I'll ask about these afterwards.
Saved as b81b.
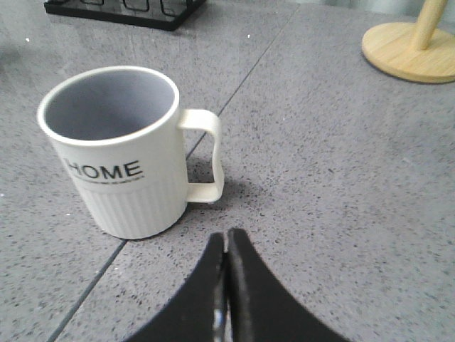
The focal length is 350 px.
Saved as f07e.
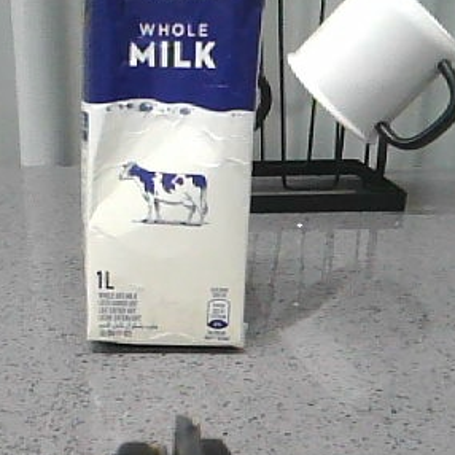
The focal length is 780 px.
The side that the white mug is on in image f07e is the right.
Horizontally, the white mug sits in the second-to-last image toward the left.
